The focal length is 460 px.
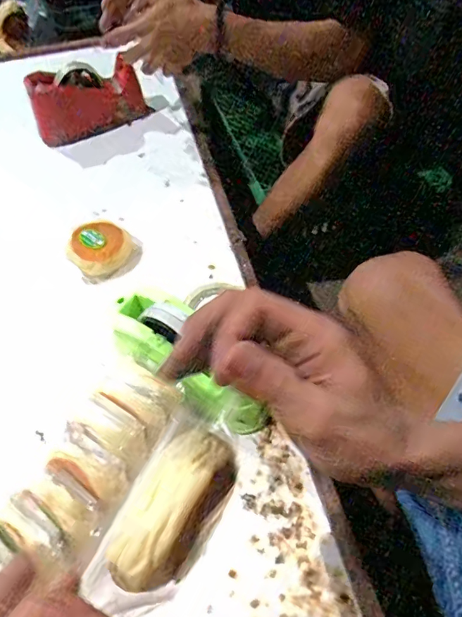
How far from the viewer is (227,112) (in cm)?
89.0

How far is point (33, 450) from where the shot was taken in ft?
1.721

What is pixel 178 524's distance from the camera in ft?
0.706

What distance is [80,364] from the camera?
0.602 metres

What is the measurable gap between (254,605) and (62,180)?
691 millimetres

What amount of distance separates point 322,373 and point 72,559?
12.04 inches

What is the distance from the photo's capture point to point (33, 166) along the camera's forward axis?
80.4 centimetres

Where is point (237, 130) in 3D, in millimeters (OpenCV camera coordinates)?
(12, -354, 916)

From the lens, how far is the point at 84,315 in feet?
2.112

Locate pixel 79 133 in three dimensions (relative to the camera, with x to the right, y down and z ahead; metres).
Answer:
(-0.287, -0.331, 0.868)

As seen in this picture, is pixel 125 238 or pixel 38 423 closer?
pixel 38 423

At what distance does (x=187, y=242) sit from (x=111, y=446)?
1.179 ft

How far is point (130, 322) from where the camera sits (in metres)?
0.504

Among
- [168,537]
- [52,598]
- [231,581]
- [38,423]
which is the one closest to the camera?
[52,598]

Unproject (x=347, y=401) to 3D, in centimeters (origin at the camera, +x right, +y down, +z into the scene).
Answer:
(5.6, 4.5, 22.3)

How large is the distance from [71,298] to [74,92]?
1.375 ft

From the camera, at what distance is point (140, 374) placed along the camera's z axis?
48.6cm

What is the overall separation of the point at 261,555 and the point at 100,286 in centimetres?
41.1

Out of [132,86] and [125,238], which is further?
[132,86]

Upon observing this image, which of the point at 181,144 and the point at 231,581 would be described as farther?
the point at 181,144

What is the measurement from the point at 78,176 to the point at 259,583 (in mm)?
680

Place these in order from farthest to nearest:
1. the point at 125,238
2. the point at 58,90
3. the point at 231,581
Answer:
the point at 58,90
the point at 125,238
the point at 231,581

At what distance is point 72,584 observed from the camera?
173mm
